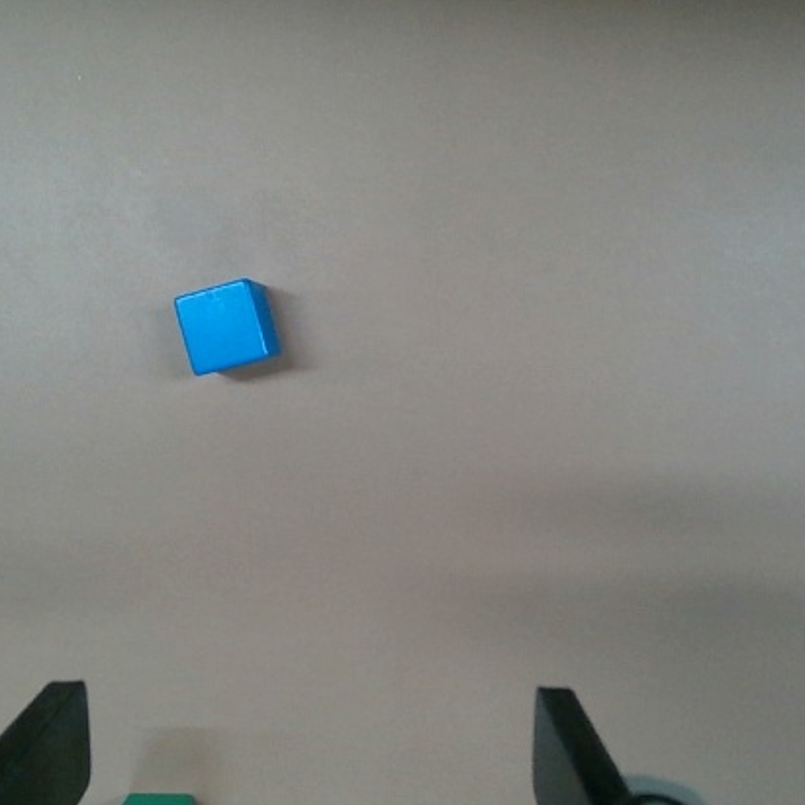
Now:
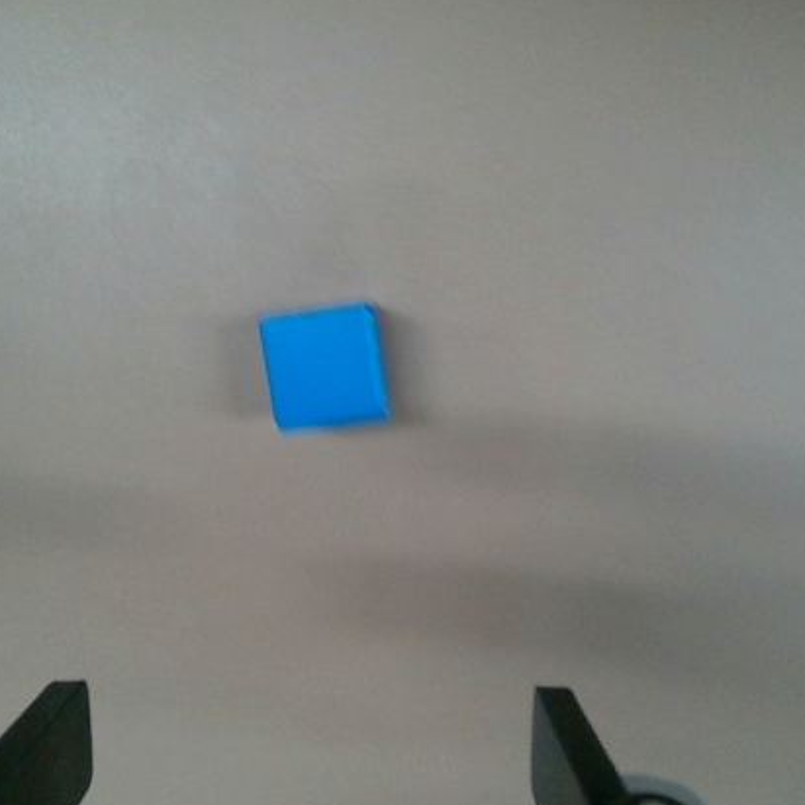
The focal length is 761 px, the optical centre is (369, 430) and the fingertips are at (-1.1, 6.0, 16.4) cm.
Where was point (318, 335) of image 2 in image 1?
[214, 303]
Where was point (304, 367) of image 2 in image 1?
[207, 326]
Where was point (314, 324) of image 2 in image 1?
[212, 295]
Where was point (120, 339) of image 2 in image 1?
[81, 330]
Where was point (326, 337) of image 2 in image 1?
[220, 303]
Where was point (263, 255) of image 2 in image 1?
[178, 257]
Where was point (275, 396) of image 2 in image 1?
[190, 351]
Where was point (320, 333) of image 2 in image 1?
[216, 301]
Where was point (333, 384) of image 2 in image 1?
[229, 335]
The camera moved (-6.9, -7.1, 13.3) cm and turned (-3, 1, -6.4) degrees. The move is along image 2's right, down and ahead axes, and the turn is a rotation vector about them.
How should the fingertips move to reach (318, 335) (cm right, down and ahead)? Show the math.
Same point in image 1: (214, 303)
Lens distortion: small
Corrected for the turn = (214, 303) rotated by (3, -1, 6.4) degrees = (216, 244)
Shift in x = 216 - 318 = -102 px
Pixels from centre = 216 - 369 = -153 px
Depth = (focal length * move right - pixels from centre * move ahead) / shift = (761 * (-6.9) - (-153) * 13.3) / (-102) = (-5250.9 - (-2034.9)) / (-102) = -3216 / (-102) = 31.5 cm
Right of the camera = (x - centre x) * depth / focal length = (318 - 369) * 31.5 / 761 = -2.1 cm
Down from the camera = (y - centre y) * depth / focal length = (335 - 430) * 31.5 / 761 = -3.9 cm
Offset = (right, down, depth) - fingertips = (-2.1, -3.9, 31.5) - (-1.1, 6.0, 16.4) = (-1.0, -9.9, 15.1) cm
Between the fingers? no
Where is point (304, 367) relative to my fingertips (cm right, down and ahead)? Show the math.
Same point in image 1: (207, 326)
Lens distortion: small
Corrected for the turn = (207, 326) rotated by (3, -1, 6.4) degrees = (207, 266)
Shift in y = 266 - 367 = -101 px
Pixels from centre = 266 - 430 = -164 px
Depth = (focal length * move down - pixels from centre * move ahead) / shift = (761 * (-7.1) - (-164) * 13.3) / (-101) = (-5403.1 - (-2181.2)) / (-101) = -3221.9 / (-101) = 31.9 cm
Right of the camera = (x - centre x) * depth / focal length = (304 - 369) * 31.9 / 761 = -2.7 cm
Down from the camera = (y - centre y) * depth / focal length = (367 - 430) * 31.9 / 761 = -2.6 cm
Offset = (right, down, depth) - fingertips = (-2.7, -2.6, 31.9) - (-1.1, 6.0, 16.4) = (-1.6, -8.6, 15.5) cm
Between the fingers? no
